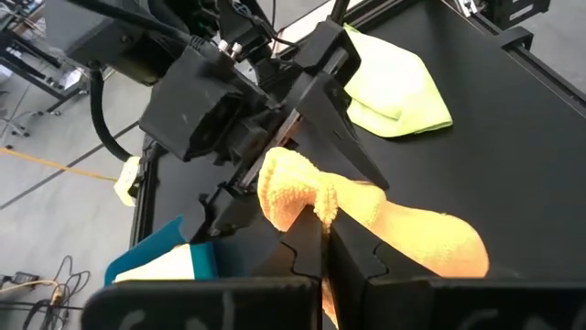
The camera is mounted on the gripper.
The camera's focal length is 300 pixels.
Prompt: For this image, is the spot at pixel (40, 122) less than 700 cm away from the camera? Answer yes or no.
Response: Yes.

Prompt: Which one is more in the foreground, the spot at pixel (553, 245) or the spot at pixel (43, 126)?
Response: That's the spot at pixel (553, 245).

Prompt: The spot at pixel (16, 58) is it farther from camera than the spot at pixel (276, 51)? Answer yes or no.
Response: Yes.

Prompt: Estimate the distance between the camera and the spot at pixel (336, 40). A rough figure will do.
Response: About 19 cm.

Prompt: What's the range from the camera to the spot at pixel (1, 179)? A rough figure will do.
Response: Close to 378 cm.

